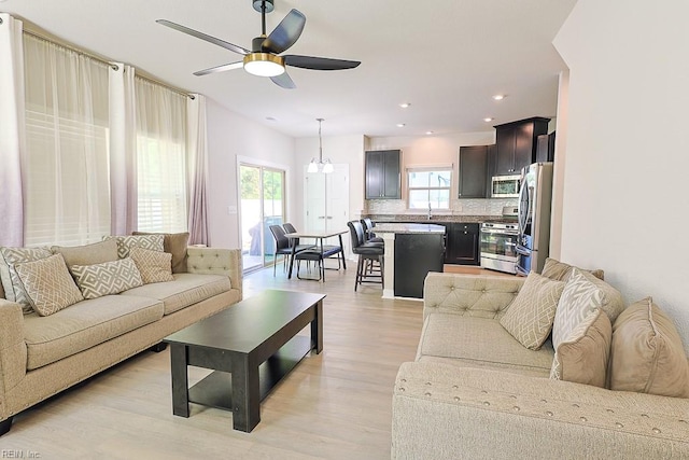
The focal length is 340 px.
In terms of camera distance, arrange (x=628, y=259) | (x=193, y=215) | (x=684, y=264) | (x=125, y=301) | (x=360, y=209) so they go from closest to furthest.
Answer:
(x=684, y=264), (x=628, y=259), (x=125, y=301), (x=193, y=215), (x=360, y=209)

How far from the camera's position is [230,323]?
223 centimetres

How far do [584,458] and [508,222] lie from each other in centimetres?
610

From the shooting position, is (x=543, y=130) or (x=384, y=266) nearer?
(x=384, y=266)

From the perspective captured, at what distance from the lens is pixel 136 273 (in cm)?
299

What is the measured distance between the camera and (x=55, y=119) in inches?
118

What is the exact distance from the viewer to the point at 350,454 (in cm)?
166

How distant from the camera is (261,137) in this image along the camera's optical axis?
20.6ft

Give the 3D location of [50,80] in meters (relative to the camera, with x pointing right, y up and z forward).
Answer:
(-2.55, 1.29, 2.98)

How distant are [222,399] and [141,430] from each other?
0.41 meters

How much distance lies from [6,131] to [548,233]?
5.05 meters

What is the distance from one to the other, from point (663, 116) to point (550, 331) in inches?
41.5

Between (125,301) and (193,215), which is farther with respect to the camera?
(193,215)

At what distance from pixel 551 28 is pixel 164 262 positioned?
3.97 m

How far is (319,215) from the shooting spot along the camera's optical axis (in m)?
7.56

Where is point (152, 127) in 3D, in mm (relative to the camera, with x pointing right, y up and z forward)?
(-2233, 1188, 4008)

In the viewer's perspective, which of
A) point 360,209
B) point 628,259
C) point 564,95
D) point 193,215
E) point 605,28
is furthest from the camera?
point 360,209

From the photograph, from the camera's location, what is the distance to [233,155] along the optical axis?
5.49 meters

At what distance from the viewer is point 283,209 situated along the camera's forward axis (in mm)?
7383

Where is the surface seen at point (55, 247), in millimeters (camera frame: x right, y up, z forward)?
(-2241, -134, 2674)

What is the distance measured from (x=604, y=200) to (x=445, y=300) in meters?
1.09

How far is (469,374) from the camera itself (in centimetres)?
109

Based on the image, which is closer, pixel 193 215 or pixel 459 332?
pixel 459 332
